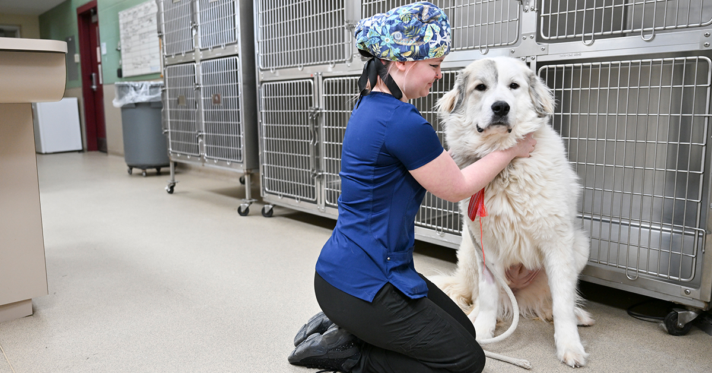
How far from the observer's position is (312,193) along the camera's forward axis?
3469mm

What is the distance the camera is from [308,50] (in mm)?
3348

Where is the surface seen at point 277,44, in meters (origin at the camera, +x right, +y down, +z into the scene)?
(-0.57, -1.03, 3.57)

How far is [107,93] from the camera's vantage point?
334 inches

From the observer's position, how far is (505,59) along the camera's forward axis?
1655 mm

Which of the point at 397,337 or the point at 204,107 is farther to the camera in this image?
the point at 204,107

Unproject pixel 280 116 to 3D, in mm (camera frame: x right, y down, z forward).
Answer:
(-563, -527, 3662)

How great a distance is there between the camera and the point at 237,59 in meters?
3.90

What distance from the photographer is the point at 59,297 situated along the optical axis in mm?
2250

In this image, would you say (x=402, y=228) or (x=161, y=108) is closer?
(x=402, y=228)

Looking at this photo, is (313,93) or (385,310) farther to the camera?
(313,93)

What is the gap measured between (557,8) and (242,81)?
2.49 m

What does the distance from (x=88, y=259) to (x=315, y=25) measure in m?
2.02

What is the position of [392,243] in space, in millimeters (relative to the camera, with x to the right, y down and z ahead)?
(101, 158, 1351)

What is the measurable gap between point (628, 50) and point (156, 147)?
5.36m

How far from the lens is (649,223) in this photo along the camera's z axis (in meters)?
1.93

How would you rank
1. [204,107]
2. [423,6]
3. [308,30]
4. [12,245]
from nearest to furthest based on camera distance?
[423,6] < [12,245] < [308,30] < [204,107]

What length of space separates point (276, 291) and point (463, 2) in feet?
5.64

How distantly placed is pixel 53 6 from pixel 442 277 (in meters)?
11.2

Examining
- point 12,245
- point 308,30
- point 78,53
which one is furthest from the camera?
point 78,53

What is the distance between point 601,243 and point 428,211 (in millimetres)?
1076

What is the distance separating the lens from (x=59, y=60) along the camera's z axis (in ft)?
5.66

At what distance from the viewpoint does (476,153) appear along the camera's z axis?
1736 millimetres
